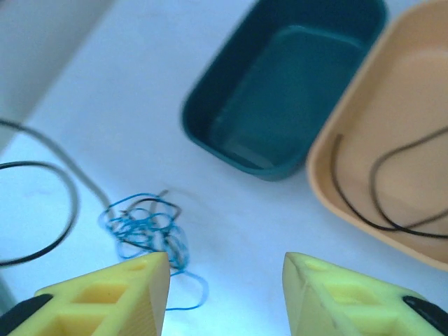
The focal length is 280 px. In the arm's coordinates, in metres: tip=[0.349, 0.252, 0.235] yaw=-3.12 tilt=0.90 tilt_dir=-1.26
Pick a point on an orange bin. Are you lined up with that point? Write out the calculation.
Orange bin: pixel (413, 92)
Going straight down, the gripper lands at: (296, 274)
Gap right in the picture ≈ 0.145 m
Gap up in the picture ≈ 0.189 m
Picture right, in the arm's axes = (cos(yaw), sin(yaw)) = (cos(-3.12), sin(-3.12)) = (-1.000, -0.022)
Picture up, in the arm's axes = (-sin(yaw), cos(yaw)) = (0.022, -1.000)
Move = gap right × picture right + gap up × picture up = 0.145 × (-1.000, -0.022) + 0.189 × (0.022, -1.000) = (-0.141, -0.192) m
Goal = tip + move = (0.349, 0.252) + (-0.141, -0.192) = (0.208, 0.060) m
Distance to move = √((-0.141)² + (-0.192)²) = 0.238 m
Lined up (within 0.02 m)? 0.238 ≥ 0.02, so no
